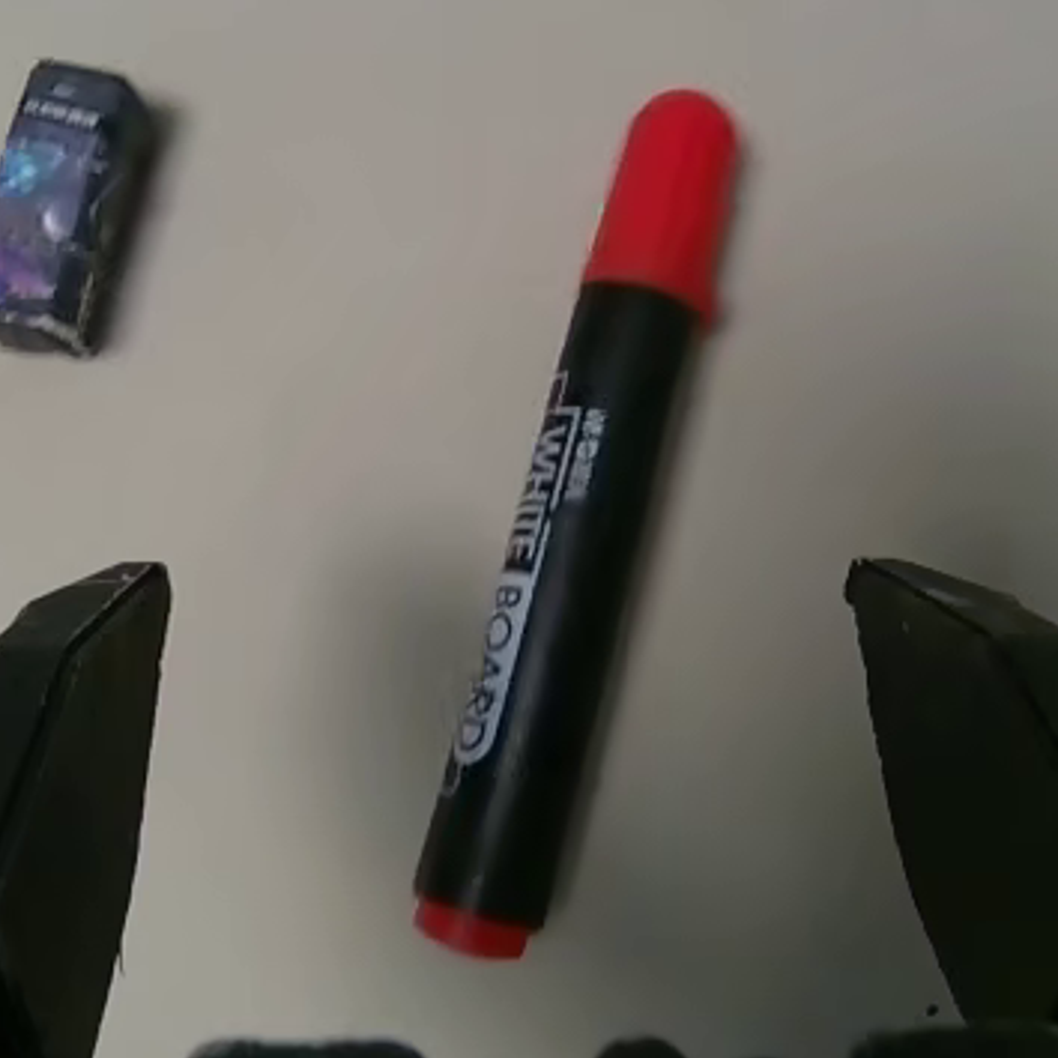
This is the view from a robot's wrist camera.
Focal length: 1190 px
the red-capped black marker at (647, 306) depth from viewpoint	16.2 cm.
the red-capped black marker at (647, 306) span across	1.7 cm.
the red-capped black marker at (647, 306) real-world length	12.2 cm.
